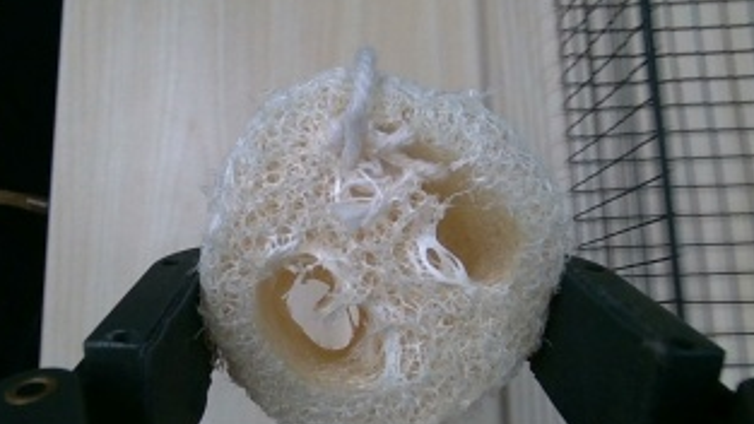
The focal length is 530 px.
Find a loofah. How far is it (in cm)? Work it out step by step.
Location: (384, 244)
Opposite edges: (243, 384), (502, 125)
Apparent size = sqrt((502 - 243)**2 + (384 - 125)**2) = 366 px
Physical size ~ 5.0 cm
Depth = focal length * physical size / apparent size = 530 * 5.0 / 366 = 7.2 cm
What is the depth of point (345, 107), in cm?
6.7
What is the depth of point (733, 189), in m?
0.23
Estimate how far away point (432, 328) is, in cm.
7.1
